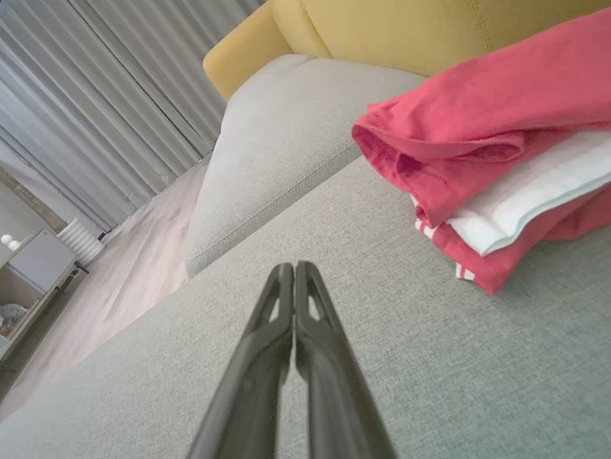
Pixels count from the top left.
The scene depth at the spot at pixel (403, 113) is 21 centimeters.
The distance separating the spot at pixel (4, 335) and the spot at pixel (403, 113) is roughly 281 centimeters.
Looking through the camera, the spot at pixel (550, 174) is about 17 centimeters away.
The spot at pixel (4, 335) and the spot at pixel (208, 338) differ in depth, and the closer of them is the spot at pixel (208, 338).
Of the spot at pixel (430, 185) and the spot at pixel (301, 289), nearest the camera position is the spot at pixel (301, 289).
The distance between the lens and the spot at pixel (149, 341) is 37 centimeters.
A string stretched from the spot at pixel (149, 341) to the spot at pixel (550, 174) would measure 36 centimeters.
